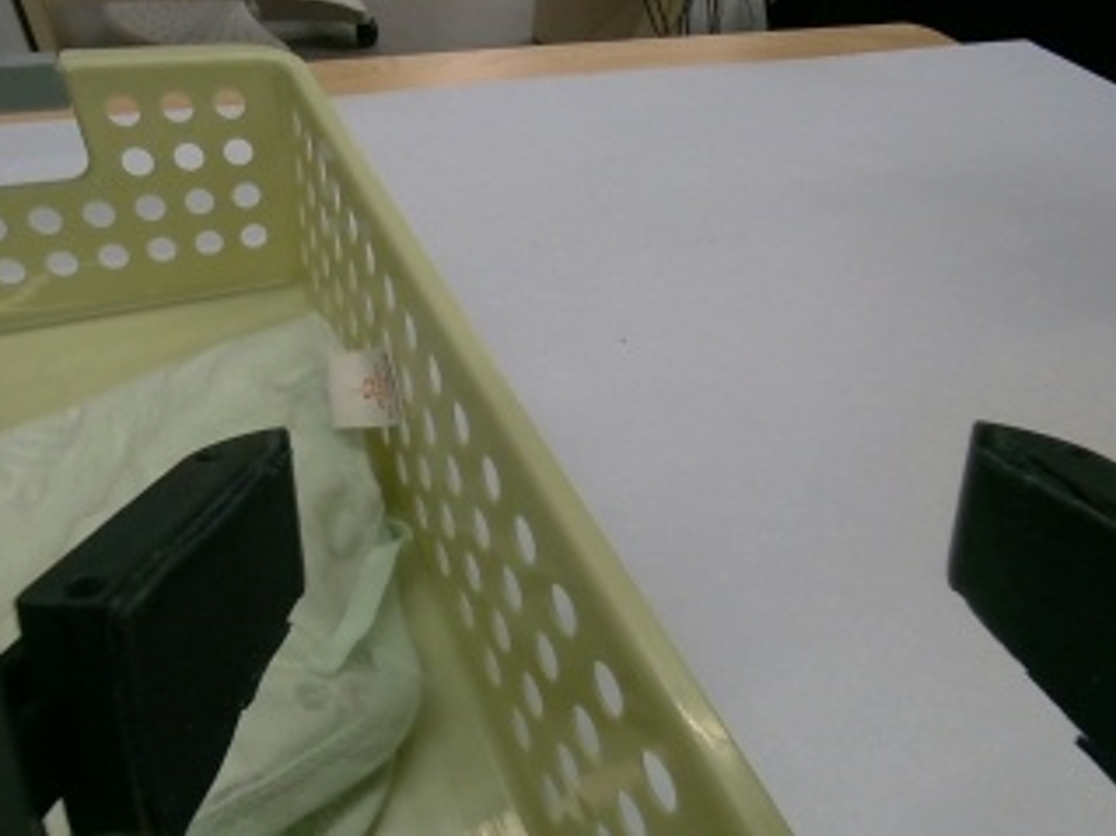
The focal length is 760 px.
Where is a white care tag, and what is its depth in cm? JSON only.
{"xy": [358, 372], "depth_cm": 19.8}
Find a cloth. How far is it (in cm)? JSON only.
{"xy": [8, 501], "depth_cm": 18.0}
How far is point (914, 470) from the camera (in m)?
0.255
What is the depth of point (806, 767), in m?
0.182
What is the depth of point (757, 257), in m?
0.337
